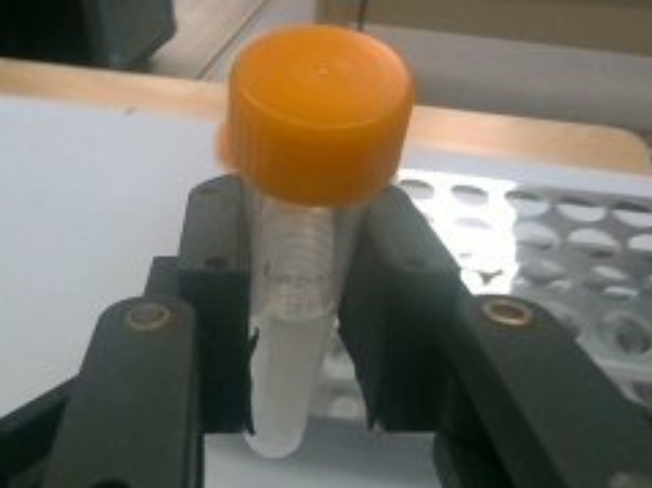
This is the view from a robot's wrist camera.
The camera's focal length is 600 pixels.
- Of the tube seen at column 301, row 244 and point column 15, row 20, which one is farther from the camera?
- Point column 15, row 20 is deeper.
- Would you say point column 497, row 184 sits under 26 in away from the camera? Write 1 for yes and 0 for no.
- 1
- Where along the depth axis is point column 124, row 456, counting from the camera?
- I'd say 51 mm.
